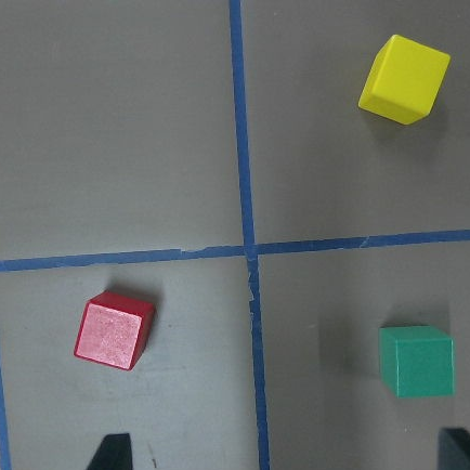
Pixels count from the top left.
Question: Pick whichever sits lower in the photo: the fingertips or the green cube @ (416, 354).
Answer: the fingertips

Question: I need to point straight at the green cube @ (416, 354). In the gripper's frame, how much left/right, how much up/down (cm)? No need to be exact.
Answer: 13 centimeters right and 5 centimeters down

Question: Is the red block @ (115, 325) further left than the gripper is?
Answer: yes

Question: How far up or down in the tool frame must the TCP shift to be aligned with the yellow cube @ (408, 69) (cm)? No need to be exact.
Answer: 18 centimeters up

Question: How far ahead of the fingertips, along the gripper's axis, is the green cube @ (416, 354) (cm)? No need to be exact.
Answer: 25 centimeters

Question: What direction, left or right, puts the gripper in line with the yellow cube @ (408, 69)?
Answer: right

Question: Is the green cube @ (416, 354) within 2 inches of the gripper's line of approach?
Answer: no

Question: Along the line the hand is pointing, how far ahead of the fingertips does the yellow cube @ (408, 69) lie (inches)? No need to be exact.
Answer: 10 inches

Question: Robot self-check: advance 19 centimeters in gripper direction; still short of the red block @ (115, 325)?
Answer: yes

